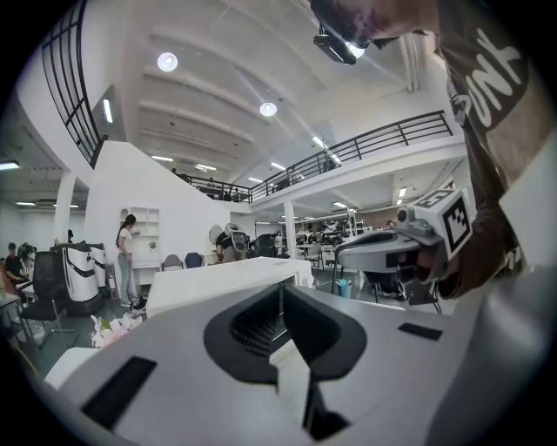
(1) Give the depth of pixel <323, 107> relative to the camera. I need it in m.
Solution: approx. 4.09 meters
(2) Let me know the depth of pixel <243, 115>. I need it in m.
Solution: approx. 4.72 meters
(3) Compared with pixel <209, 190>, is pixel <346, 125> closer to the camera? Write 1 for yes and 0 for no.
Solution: 1
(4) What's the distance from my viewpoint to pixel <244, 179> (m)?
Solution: approx. 9.20 meters
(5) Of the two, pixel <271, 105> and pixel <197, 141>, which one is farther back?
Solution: pixel <197, 141>
